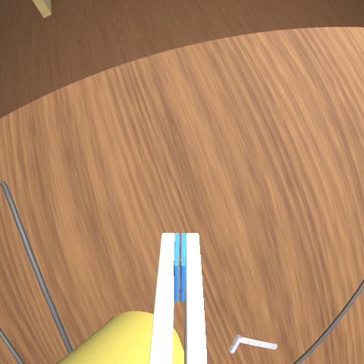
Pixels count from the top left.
The z-distance from the camera to pixel (276, 16) is 1147mm.
The actual distance between the hex key near (250, 342) and pixel (144, 159) is close to 155mm.
The z-distance from the camera to pixel (107, 229) is 160mm.
From where the picture was taken, the hex key near (250, 342) is about 148mm away.
The camera is separated from pixel (294, 238) by 162mm.
The image puts pixel (350, 209) at a depth of 166mm.
The segment joining pixel (276, 16) and pixel (107, 229) has a length of 1542mm.
The distance of pixel (357, 232) from pixel (294, 238) is about 64mm.
